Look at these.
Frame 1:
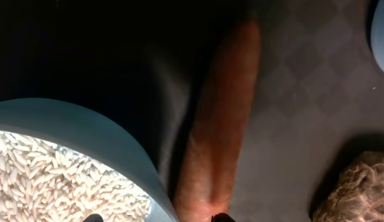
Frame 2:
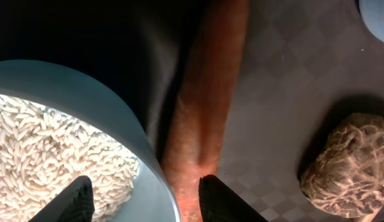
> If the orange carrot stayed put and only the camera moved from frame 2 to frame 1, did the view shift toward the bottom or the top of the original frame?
the top
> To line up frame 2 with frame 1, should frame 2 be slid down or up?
down
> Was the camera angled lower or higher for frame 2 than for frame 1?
lower
